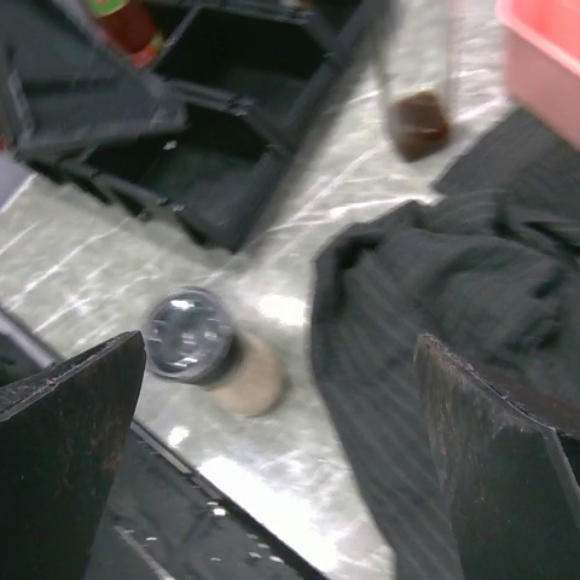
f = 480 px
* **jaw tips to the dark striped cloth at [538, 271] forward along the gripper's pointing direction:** 0.14 m.
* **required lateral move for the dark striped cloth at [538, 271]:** Right.
